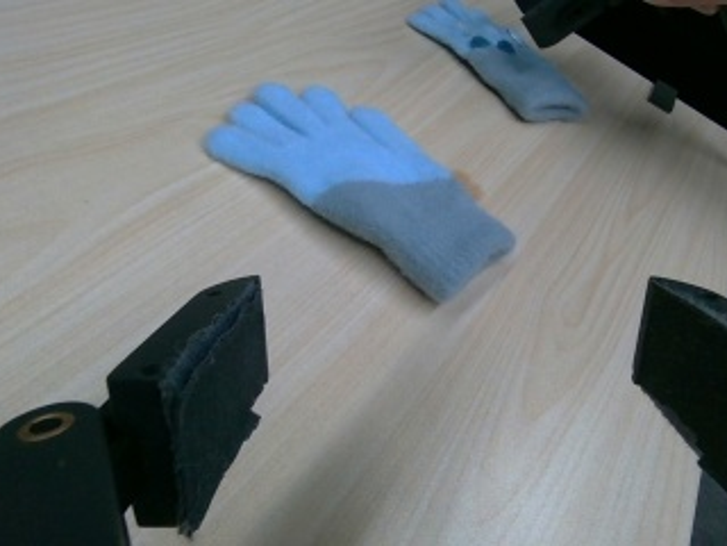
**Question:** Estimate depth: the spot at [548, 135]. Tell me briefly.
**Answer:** From the viewpoint of this photo, the spot at [548, 135] is 292 millimetres away.

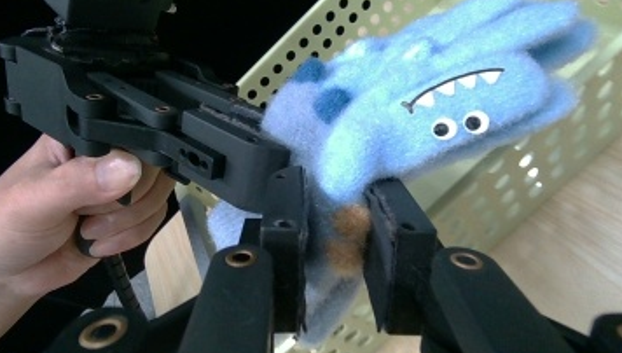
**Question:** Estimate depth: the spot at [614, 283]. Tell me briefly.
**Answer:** From the viewpoint of this photo, the spot at [614, 283] is 183 millimetres away.

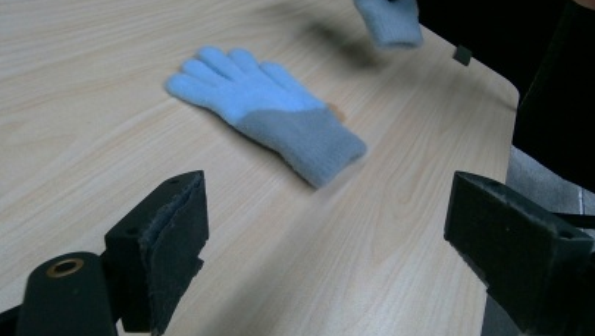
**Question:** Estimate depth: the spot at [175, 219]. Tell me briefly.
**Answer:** From the viewpoint of this photo, the spot at [175, 219] is 74 millimetres away.

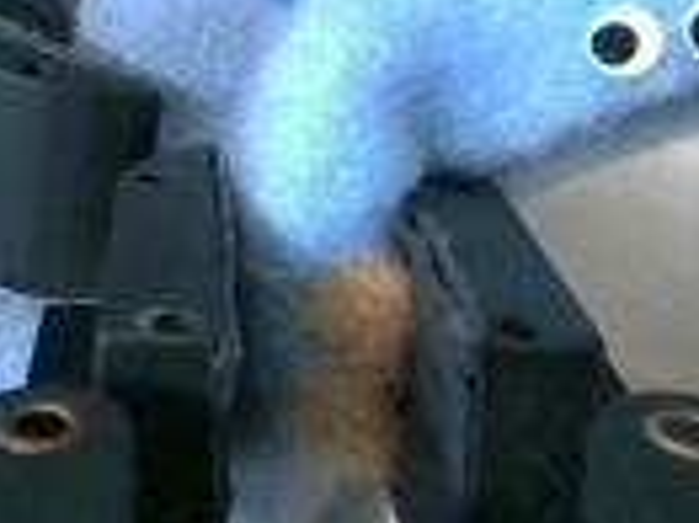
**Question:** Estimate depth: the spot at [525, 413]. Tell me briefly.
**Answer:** From the viewpoint of this photo, the spot at [525, 413] is 72 millimetres away.

